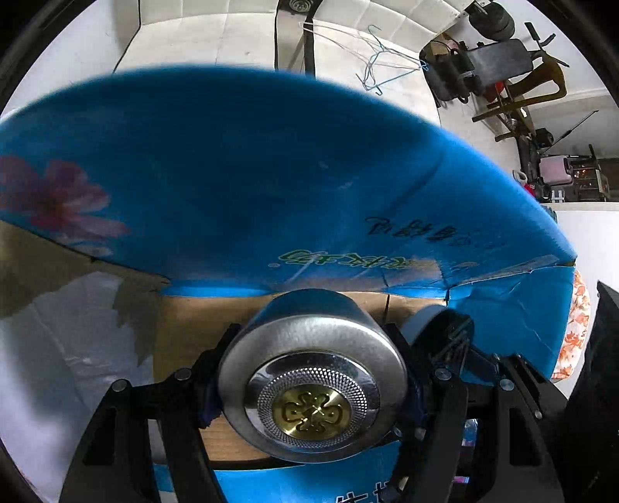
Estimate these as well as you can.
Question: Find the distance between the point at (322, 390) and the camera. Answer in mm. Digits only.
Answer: 69

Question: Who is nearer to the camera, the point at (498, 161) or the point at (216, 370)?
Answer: point at (216, 370)

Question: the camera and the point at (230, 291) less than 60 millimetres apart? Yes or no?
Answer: No.

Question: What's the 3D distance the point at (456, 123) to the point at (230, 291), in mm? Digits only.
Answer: 1738

